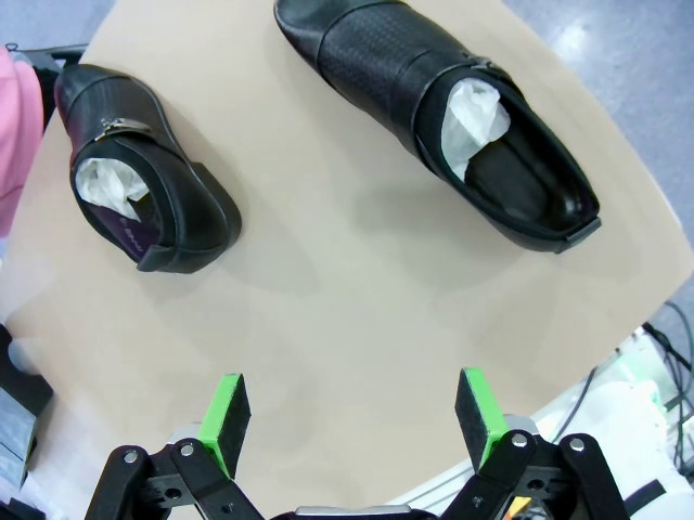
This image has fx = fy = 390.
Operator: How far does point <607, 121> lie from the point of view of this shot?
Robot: Roughly 24.9 cm from the viewpoint.
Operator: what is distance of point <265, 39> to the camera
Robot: That's 28.5 cm.
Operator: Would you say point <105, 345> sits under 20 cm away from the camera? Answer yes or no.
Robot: no
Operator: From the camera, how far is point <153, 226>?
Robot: The depth is 30.2 cm.
